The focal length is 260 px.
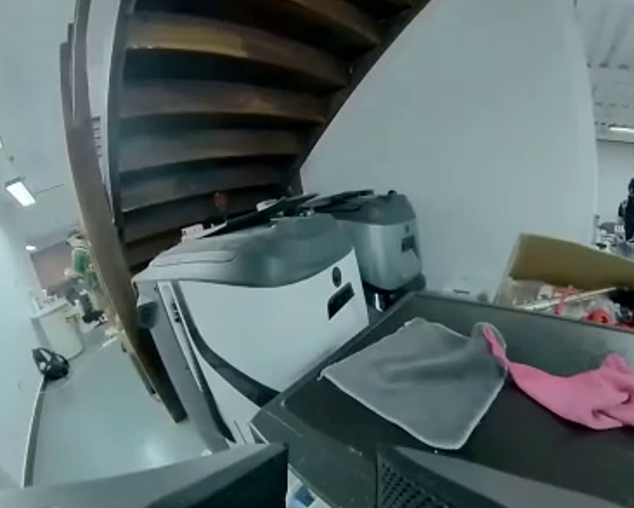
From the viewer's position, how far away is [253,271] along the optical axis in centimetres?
54.3

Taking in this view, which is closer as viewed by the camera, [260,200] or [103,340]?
[260,200]

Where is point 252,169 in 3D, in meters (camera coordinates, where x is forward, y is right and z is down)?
(1.750, -0.427, -0.570)

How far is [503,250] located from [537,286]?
0.402 m

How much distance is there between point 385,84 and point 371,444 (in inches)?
63.54

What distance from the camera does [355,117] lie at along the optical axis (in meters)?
1.509

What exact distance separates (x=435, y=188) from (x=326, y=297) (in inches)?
39.19

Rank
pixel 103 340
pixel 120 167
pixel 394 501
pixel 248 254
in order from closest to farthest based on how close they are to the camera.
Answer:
pixel 394 501 < pixel 248 254 < pixel 120 167 < pixel 103 340

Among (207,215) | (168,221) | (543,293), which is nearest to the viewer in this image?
(543,293)

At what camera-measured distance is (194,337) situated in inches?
24.07

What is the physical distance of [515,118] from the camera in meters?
0.983

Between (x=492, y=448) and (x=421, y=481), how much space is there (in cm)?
25.6

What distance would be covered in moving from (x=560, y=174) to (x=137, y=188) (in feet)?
6.629

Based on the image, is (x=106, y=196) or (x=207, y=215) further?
(x=207, y=215)

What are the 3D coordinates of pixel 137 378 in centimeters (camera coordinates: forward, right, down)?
(200.3, -171.2, 106.9)

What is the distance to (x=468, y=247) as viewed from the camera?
4.105 ft

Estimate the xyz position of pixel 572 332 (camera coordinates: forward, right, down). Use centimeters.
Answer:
(35.2, 48.3, 11.8)

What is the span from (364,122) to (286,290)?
51.04 inches

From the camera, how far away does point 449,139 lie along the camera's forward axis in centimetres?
120.1

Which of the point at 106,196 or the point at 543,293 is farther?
the point at 106,196

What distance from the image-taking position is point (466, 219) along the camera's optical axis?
122.8 cm

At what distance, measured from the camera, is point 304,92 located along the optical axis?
1464 millimetres

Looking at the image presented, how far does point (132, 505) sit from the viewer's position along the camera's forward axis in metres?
0.038
